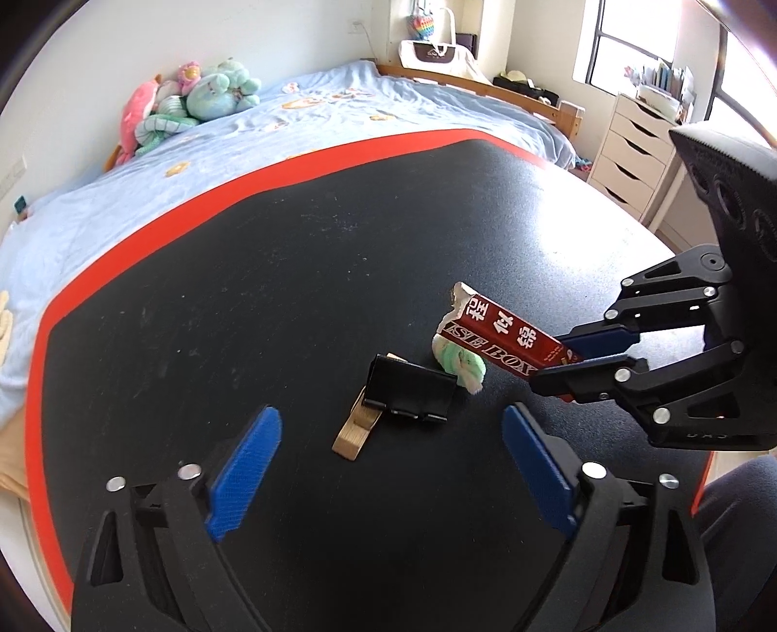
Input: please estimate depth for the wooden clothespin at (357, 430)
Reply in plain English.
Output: The wooden clothespin at (357, 430) sits 13.2 centimeters from the camera.
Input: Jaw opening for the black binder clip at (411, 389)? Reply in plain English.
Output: From the image, the width of the black binder clip at (411, 389) is estimated at 2.5 centimeters.
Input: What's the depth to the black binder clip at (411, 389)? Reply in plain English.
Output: The distance from the camera to the black binder clip at (411, 389) is 13.5 centimeters.
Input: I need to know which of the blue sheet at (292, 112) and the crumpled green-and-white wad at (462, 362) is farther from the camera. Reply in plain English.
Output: Seen from the camera, of the blue sheet at (292, 112) and the crumpled green-and-white wad at (462, 362) the further one is the blue sheet.
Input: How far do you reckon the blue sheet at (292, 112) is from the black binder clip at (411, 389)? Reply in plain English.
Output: The 3D distance between the blue sheet at (292, 112) and the black binder clip at (411, 389) comes to 94.6 centimeters.
